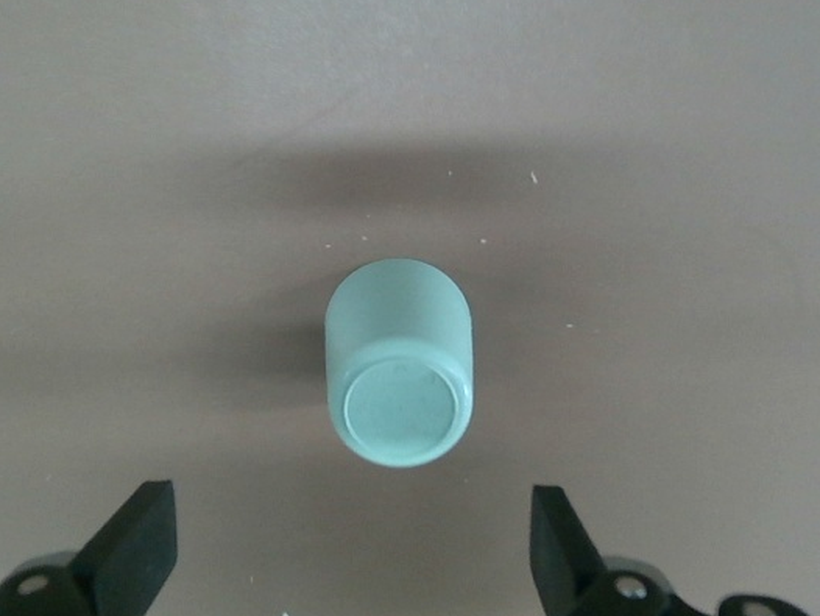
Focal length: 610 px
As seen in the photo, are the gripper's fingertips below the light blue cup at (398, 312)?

Yes.

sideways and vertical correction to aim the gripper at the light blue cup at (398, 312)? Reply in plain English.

In the plane at right angles to the fingers, the tool must move to align with the light blue cup by 1.1 cm to the right and 3.6 cm up.

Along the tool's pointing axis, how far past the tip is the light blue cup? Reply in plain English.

Along the gripper's pointing direction, the light blue cup lies ahead of the fingertips by 9.3 cm.

